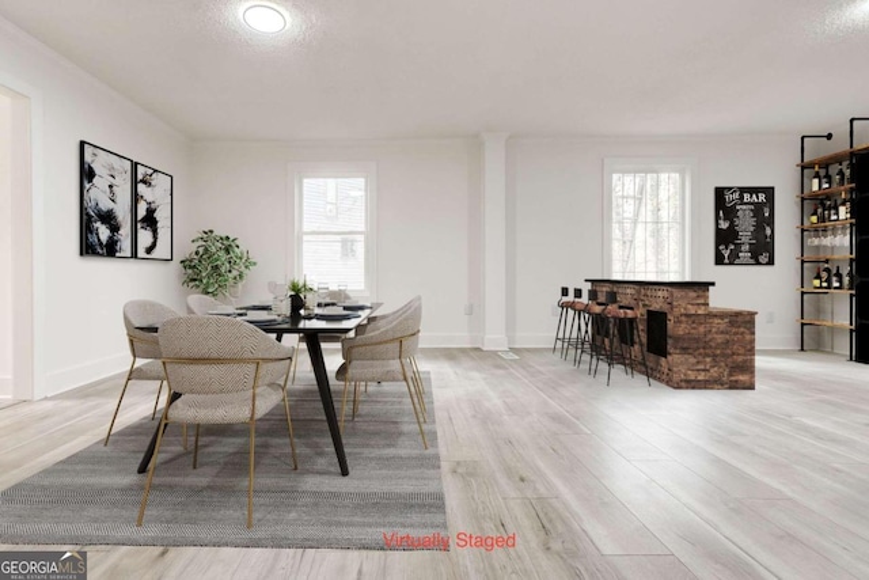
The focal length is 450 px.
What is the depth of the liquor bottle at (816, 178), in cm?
613.7
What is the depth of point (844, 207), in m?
5.750
